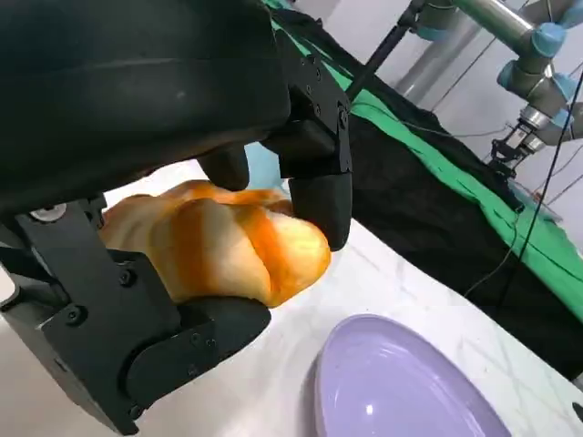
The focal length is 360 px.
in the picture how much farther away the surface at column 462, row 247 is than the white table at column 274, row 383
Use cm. 47.7 cm.
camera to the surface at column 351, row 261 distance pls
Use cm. 41.8 cm.
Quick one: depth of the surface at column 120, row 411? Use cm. 7.5 cm.
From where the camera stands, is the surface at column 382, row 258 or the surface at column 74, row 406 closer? The surface at column 74, row 406.
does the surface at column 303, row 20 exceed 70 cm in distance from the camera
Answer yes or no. Yes.
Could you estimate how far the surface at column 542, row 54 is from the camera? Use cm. 90.5 cm.
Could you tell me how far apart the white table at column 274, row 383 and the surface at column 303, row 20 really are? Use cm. 134.7 cm.
